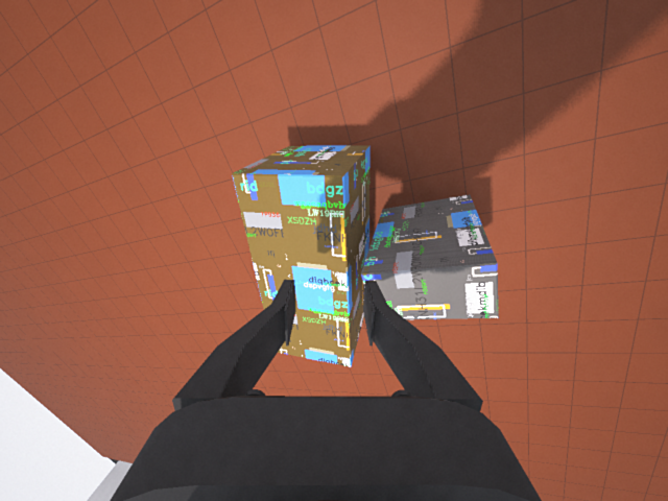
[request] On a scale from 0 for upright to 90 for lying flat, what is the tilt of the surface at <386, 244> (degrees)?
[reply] 0
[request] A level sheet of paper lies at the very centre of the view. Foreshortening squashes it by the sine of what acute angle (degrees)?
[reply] 56
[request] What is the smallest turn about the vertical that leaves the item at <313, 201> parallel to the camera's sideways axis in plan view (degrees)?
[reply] 87
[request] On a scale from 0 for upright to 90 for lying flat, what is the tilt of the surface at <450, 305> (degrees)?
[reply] 90
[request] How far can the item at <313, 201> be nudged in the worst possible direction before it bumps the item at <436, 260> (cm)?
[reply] 1
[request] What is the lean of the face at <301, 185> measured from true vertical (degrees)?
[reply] 90
